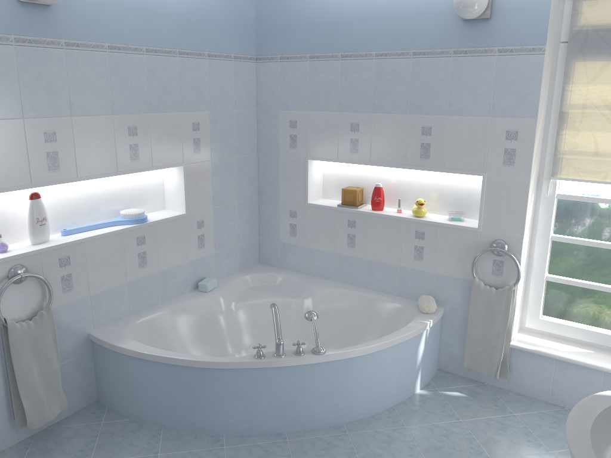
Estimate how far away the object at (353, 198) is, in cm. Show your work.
Edges: (341, 196), (363, 196)
Physical span ≈ 15.4 cm
Span in pixels = 363 - 341 = 22 px
Focal length ≈ 530 px
Depth = focal length * physical span / span in pixels = 530 * 15.4 / 22 = 371.0 cm
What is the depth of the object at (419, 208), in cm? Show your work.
Edges: (419, 198), (419, 217)
Physical span ≈ 12.3 cm
Span in pixels = 217 - 198 = 19 px
Depth = focal length * physical span / span in pixels = 530 * 12.3 / 19 = 343.1 cm
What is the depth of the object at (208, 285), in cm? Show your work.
Edges: (198, 284), (217, 284)
Physical span ≈ 13.5 cm
Span in pixels = 217 - 198 = 19 px
Depth = focal length * physical span / span in pixels = 530 * 13.5 / 19 = 376.6 cm
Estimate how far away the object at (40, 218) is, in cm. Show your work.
Edges: (35, 191), (40, 243)
Physical span ≈ 27.5 cm
Span in pixels = sqrt((40 - 35)^2 + (243 - 191)^2) = 52 px
Depth = focal length * physical span / span in pixels = 530 * 27.5 / 52 = 280.3 cm
